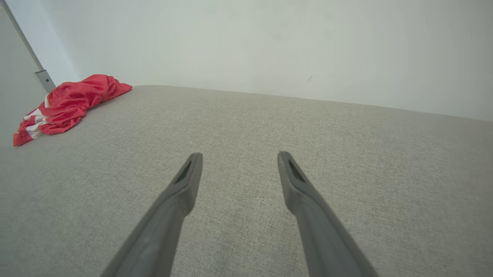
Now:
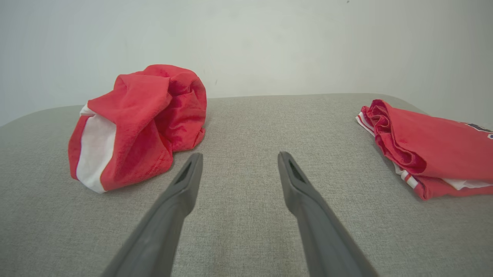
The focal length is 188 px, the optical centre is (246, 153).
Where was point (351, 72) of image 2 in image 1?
out of view
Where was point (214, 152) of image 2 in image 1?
[336, 186]
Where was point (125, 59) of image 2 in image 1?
[222, 45]
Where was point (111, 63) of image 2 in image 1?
[207, 48]
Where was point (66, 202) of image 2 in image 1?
hidden
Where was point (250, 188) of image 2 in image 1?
[402, 264]
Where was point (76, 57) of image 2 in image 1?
[177, 39]
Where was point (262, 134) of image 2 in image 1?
[403, 171]
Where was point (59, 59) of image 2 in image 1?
[162, 39]
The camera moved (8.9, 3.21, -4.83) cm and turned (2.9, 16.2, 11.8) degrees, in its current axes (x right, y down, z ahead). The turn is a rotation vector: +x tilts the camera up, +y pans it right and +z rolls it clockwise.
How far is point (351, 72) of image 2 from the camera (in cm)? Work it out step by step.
In image 1: out of view, so can't triangulate
Depth ≈ 57.4 cm
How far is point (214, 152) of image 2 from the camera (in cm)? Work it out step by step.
In image 1: (336, 186)
Lens distortion: small
Corrected for the turn = (336, 186) rotated by (-2.9, -16.2, -11.8) degrees = (283, 180)
Shift in x = 283 - 214 = 69 px
Pixels from centre = 283 - 246 = 37 px
Depth = (focal length * move right - pixels from centre * move ahead) / shift = (188 * 8.9 - 37 * (-4.83)) / 69 = (1673.2 - (-178.71)) / 69 = 1851.91 / 69 = 26.8 cm
